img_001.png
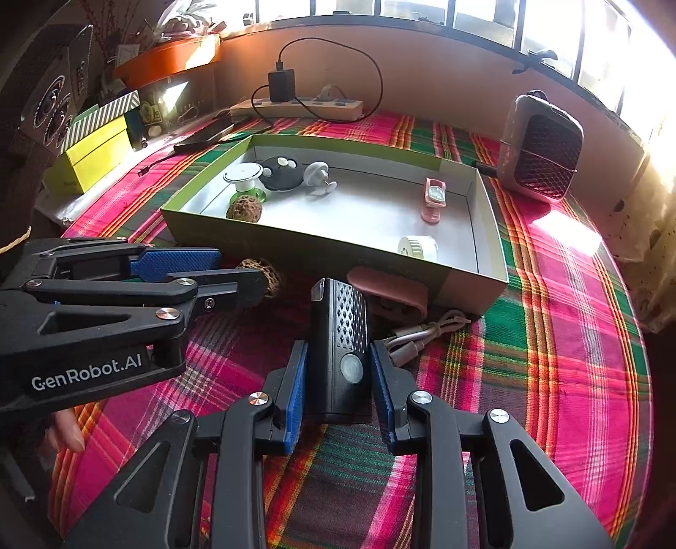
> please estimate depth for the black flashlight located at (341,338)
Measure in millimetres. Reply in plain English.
107 mm, roughly.
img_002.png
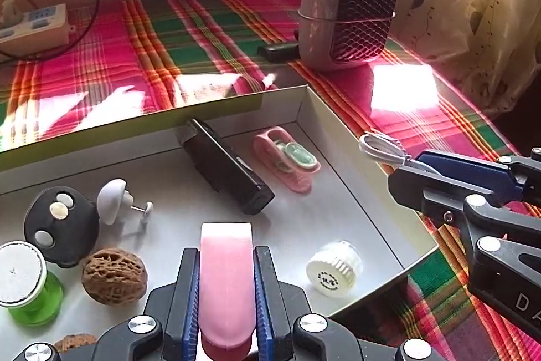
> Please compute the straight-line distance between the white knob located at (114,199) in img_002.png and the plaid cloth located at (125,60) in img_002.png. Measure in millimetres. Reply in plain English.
Around 185 mm, point to point.
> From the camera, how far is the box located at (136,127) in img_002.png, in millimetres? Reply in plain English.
Its depth is about 203 mm.
